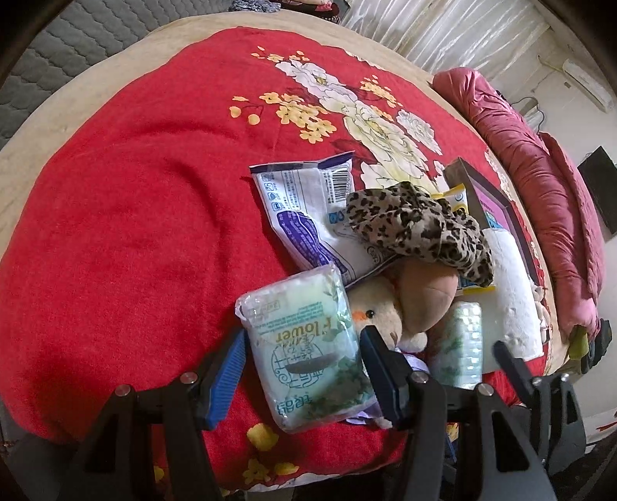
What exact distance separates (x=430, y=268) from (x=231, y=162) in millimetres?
153

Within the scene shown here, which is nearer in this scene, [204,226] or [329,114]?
[204,226]

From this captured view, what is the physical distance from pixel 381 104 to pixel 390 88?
13.4cm

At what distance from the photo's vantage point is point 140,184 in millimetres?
125

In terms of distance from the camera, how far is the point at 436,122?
1.459 ft

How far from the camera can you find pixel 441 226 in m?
0.109

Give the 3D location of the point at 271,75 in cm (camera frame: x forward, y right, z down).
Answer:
(26.5, -5.1, -24.7)

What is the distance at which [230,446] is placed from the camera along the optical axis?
0.089m

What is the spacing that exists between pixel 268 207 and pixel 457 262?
0.115 meters

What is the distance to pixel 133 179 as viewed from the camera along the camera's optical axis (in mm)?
124

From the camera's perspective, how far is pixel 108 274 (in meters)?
0.096

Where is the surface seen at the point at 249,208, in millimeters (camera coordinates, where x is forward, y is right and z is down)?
(149, -37, -27)

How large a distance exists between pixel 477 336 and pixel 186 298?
184 mm

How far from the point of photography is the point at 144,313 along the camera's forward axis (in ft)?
0.328

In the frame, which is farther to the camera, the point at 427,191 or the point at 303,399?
the point at 427,191

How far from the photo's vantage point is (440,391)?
0.061m

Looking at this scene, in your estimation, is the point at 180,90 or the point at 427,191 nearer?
the point at 180,90

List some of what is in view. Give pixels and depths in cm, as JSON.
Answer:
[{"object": "red floral bed cover", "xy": [133, 211], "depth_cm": 11.7}]
